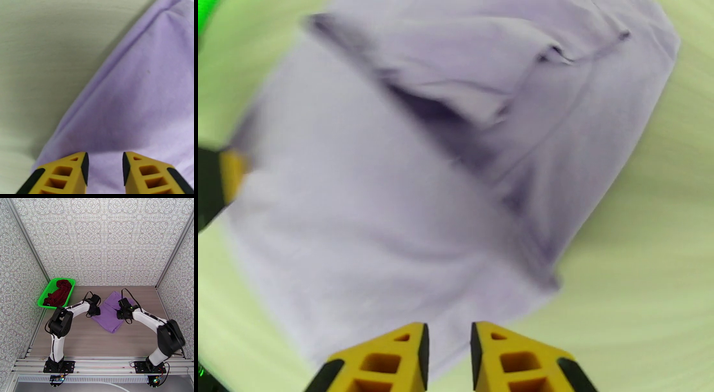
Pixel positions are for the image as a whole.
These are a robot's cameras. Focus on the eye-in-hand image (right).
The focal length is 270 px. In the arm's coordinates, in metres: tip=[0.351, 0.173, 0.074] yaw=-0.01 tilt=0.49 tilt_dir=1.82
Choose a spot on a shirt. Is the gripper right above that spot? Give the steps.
Shirt: pixel (391, 193)
Going straight down, the gripper lands at: (474, 280)
Error right in the image ≈ -0.050 m
Error up in the image ≈ 0.053 m
Image right, in the arm's axes = (cos(yaw), sin(yaw)) = (cos(-0.01), sin(-0.01)) = (1.000, -0.010)
Image up, in the arm's axes = (-sin(yaw), cos(yaw)) = (0.010, 1.000)
Move = error right × image right + error up × image up = -0.050 × (1.000, -0.010) + 0.053 × (0.010, 1.000) = (-0.049, 0.053) m
Target = tip + move = (0.351, 0.173) + (-0.049, 0.053) = (0.302, 0.226) m
Length of the move = √((-0.049)² + 0.053²) = 0.072 m
Lined up (within 0.02 m)? 0.072 ≥ 0.02, so no
